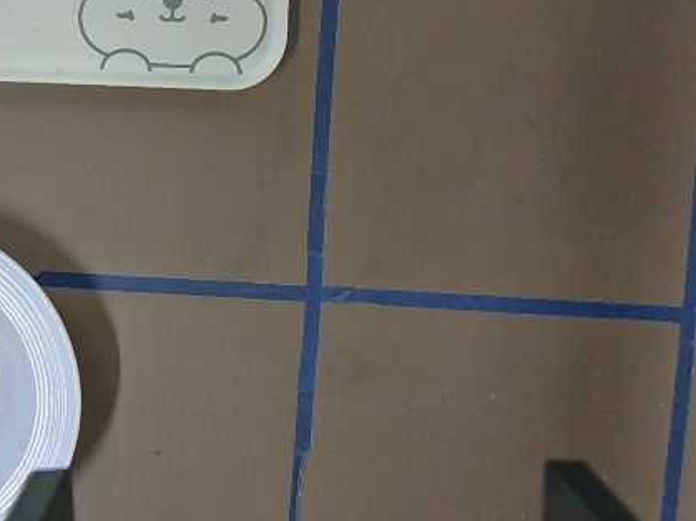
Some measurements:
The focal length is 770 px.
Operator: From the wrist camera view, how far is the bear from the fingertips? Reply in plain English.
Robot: Distance from the claw tips to the bear is estimated at 0.372 m.
